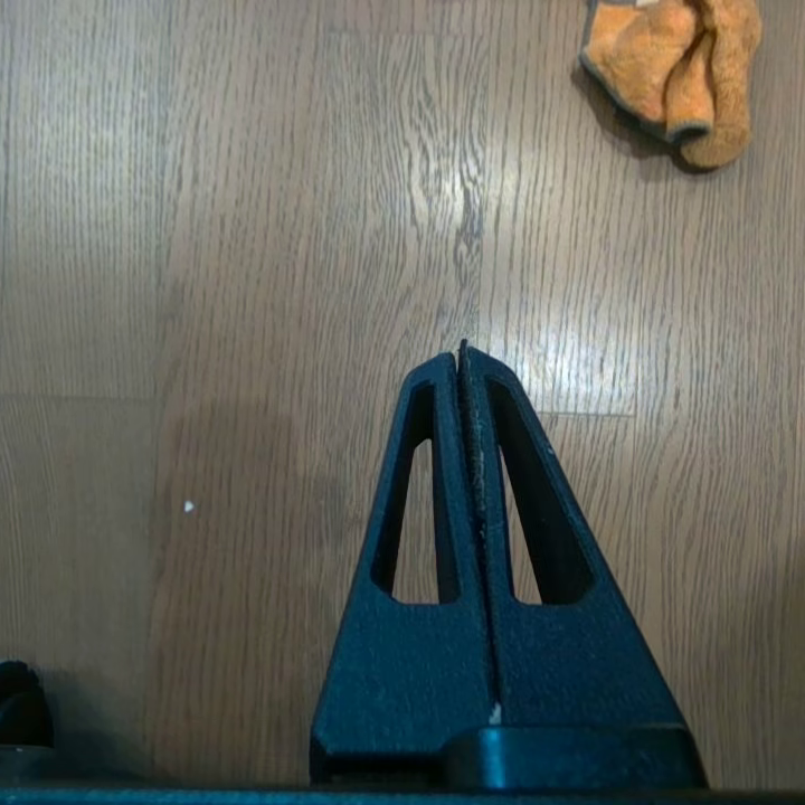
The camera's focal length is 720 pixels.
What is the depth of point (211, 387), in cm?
57.4
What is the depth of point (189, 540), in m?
0.576
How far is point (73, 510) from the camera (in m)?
0.579
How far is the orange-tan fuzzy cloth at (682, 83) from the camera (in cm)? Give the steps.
Physical span ~ 10.3 cm
Endpoints: (602, 83), (748, 83)
Span in pixels = 748 - 602 = 146 px
Depth = focal length * physical span / span in pixels = 720 * 10.3 / 146 = 50.8 cm
